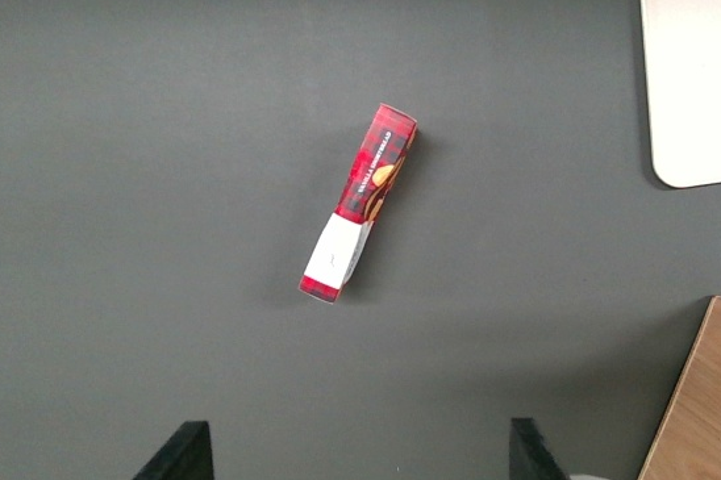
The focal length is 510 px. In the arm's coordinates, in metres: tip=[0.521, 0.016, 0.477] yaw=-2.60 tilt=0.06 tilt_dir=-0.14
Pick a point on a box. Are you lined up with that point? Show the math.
Box: pixel (359, 201)
Going straight down, the gripper lands at: (399, 252)
Offset right in the image ≈ -0.039 m
Offset up in the image ≈ 0.064 m
Image right, in the arm's axes = (cos(yaw), sin(yaw)) = (cos(-2.60), sin(-2.60)) = (-0.857, -0.516)
Image up, in the arm's axes = (-sin(yaw), cos(yaw)) = (0.516, -0.857)
Move = offset right × image right + offset up × image up = -0.039 × (-0.857, -0.516) + 0.064 × (0.516, -0.857) = (0.066, -0.035) m
Target = tip + move = (0.521, 0.016) + (0.066, -0.035) = (0.587, -0.019) m
Length of the move = √(0.066² + (-0.035)²) = 0.075 m
Lined up (within 0.02 m)? 0.075 ≥ 0.02, so no
